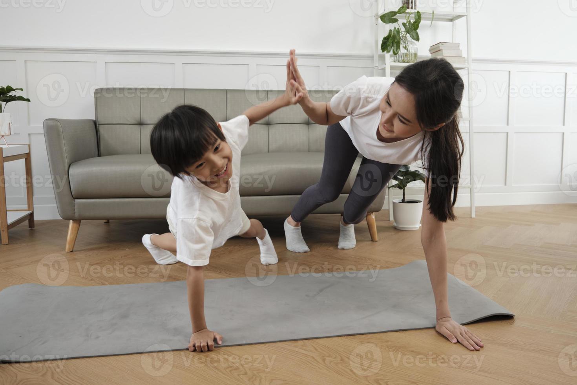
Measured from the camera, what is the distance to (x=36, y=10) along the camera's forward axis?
266cm

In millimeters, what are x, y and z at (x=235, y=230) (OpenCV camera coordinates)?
(-183, 131, 1477)

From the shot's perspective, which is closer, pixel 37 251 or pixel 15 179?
pixel 37 251

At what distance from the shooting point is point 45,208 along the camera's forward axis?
9.12 feet

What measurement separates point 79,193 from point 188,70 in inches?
49.2

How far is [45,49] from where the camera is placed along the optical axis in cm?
268

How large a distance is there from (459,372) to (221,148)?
78cm

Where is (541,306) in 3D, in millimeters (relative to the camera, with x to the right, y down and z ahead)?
(810, 365, 1363)

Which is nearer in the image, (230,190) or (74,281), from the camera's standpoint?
(230,190)

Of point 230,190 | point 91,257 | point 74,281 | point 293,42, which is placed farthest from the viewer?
point 293,42

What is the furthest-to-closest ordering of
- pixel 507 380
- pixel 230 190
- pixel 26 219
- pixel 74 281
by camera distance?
pixel 26 219 > pixel 74 281 > pixel 230 190 > pixel 507 380

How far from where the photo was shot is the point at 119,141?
2475 mm

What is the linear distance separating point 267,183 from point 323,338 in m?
1.00

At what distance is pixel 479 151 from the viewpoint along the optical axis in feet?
10.5

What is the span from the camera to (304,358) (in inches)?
41.9

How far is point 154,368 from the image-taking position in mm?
1023

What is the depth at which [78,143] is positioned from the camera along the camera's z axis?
2.12 m

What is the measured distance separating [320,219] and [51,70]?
1.96 m

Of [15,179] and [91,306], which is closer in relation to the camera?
[91,306]

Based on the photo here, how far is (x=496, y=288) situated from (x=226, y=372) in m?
1.03

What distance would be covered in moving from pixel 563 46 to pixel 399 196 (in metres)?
1.71

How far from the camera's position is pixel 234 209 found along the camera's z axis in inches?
55.7

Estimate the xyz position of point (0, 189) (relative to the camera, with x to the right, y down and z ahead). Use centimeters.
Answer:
(-139, -1, 205)
